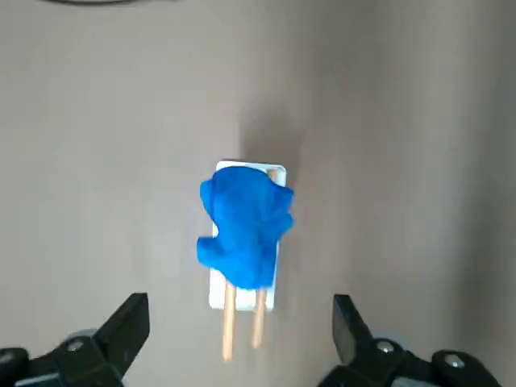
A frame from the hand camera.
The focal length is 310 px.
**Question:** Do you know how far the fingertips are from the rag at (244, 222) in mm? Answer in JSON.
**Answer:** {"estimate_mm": 170}

